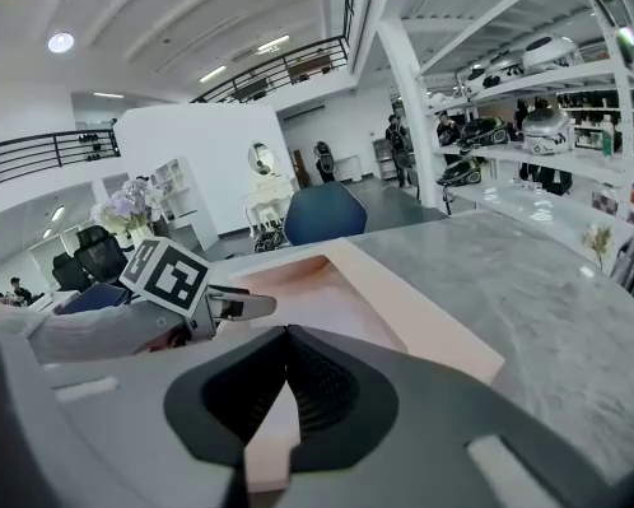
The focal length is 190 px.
Query: which is deeper the point at x=273, y=103 or the point at x=205, y=143
A: the point at x=273, y=103 B: the point at x=205, y=143
Result: A
Query: Tell me how far into the scene the point at x=144, y=262 sits, measured from the camera.
A: 0.05 meters B: 0.10 meters C: 0.15 meters D: 0.07 meters
Result: C
Query: I'd like to know the distance between the point at x=353, y=71 and the point at x=144, y=262.
A: 2.32 meters B: 10.88 meters C: 23.55 meters D: 5.03 meters
Result: D
Query: distance from camera to the point at x=260, y=223?
A: 6.87 meters B: 27.90 meters C: 13.84 meters D: 3.41 meters
Result: D
Query: how far away is the point at x=353, y=71 from the camera in this shot
A: 11.19 meters B: 1.66 meters C: 5.92 meters D: 3.14 meters
Result: D
